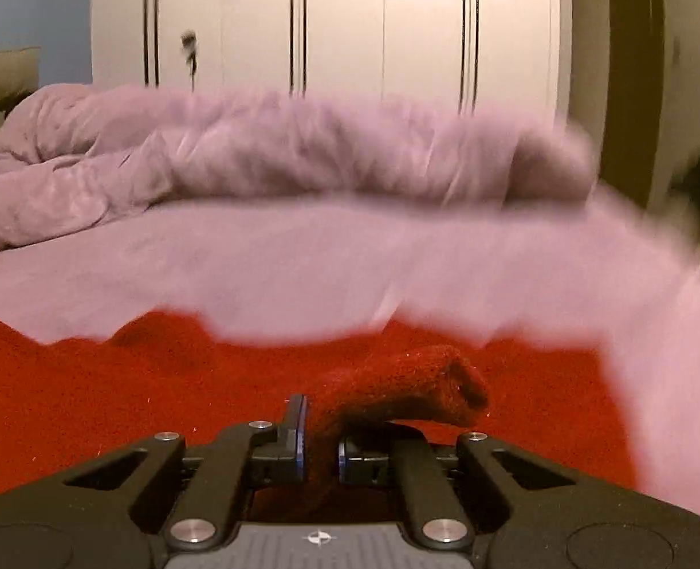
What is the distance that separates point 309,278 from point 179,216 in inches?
14.33

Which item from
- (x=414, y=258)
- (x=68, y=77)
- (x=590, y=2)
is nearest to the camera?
(x=414, y=258)

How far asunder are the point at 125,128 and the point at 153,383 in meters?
0.862

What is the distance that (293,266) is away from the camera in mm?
503

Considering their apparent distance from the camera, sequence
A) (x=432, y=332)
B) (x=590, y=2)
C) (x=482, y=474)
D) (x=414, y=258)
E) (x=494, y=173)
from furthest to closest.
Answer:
(x=590, y=2), (x=494, y=173), (x=414, y=258), (x=432, y=332), (x=482, y=474)

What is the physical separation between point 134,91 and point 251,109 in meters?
0.345

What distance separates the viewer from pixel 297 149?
0.760m

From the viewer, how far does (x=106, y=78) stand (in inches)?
75.04

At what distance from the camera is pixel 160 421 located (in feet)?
0.774

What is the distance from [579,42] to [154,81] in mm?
3337

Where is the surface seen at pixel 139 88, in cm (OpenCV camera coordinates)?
(-55.9, -54.1, 96.9)

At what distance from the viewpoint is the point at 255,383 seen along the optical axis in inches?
11.10

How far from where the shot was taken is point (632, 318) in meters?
0.391

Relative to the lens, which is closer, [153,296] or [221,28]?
[153,296]

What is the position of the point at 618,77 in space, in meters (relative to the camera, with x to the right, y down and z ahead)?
(2.277, -1.745, 2.748)

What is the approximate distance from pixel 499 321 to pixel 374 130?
492 mm

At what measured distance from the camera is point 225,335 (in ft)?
1.202

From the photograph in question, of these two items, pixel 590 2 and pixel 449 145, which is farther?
pixel 590 2

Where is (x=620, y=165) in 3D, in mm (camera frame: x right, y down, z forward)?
(2223, -983, 2884)

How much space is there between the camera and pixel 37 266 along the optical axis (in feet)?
1.660

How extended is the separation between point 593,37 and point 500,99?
217.6 cm

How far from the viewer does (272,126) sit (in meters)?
0.767
